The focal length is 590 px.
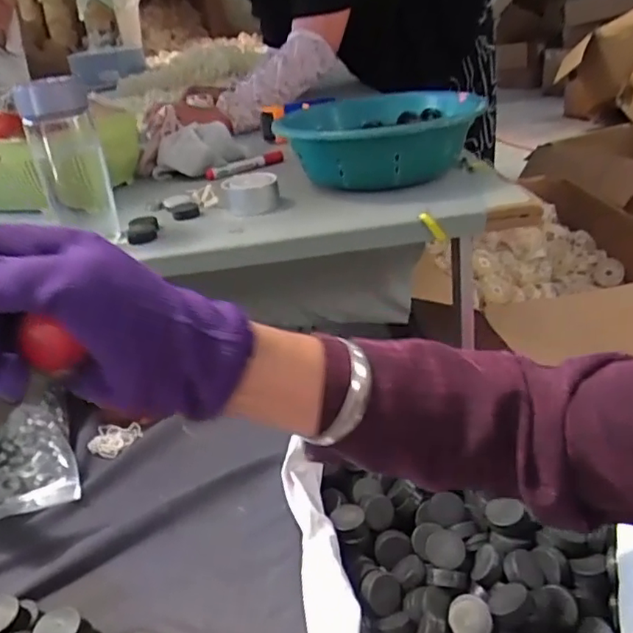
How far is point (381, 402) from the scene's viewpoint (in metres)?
0.32

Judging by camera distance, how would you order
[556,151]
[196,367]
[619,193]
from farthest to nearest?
[556,151]
[619,193]
[196,367]

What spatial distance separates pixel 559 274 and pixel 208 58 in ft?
4.45

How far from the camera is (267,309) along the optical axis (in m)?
0.76

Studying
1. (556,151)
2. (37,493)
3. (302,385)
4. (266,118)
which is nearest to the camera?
(302,385)

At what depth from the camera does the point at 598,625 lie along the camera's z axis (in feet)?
1.48

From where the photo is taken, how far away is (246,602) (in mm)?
459

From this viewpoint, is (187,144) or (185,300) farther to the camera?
(187,144)

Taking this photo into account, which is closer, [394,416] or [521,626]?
[394,416]

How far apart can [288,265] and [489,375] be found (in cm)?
33.3

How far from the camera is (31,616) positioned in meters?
0.46

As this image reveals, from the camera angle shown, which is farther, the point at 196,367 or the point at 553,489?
the point at 553,489

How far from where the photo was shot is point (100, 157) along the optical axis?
25.48 inches

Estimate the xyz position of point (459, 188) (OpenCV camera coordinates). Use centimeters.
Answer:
(17.0, -15.3, 70.2)

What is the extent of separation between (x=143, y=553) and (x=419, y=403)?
12.40 inches

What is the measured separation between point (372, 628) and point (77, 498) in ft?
0.99

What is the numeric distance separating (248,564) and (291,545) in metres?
0.04

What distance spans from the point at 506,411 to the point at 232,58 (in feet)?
6.23

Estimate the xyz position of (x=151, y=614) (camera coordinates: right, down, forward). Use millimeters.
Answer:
(-126, 228, 452)

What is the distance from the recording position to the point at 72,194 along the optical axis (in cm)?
66.8

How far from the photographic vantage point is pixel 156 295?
0.868 ft

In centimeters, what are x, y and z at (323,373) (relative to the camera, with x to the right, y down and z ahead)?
(0.4, 3.0, 31.2)

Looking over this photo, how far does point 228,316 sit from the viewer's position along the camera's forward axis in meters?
0.28
